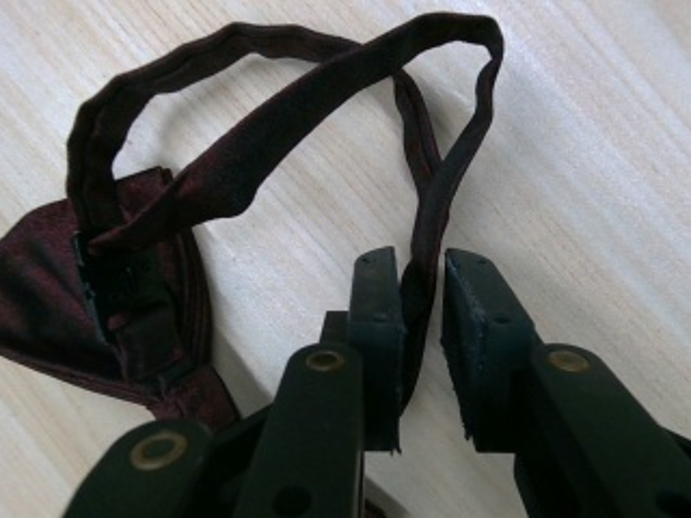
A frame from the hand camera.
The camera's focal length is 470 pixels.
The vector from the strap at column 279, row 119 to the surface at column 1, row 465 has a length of 134 millimetres.
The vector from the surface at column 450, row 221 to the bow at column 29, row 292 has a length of 102 millimetres.
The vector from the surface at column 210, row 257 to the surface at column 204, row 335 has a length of 20 millimetres.
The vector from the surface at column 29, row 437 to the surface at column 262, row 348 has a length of 72 millimetres.
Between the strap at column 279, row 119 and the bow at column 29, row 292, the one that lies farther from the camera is the bow.
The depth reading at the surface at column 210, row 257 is 126 millimetres.
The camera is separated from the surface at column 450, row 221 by 116 millimetres.
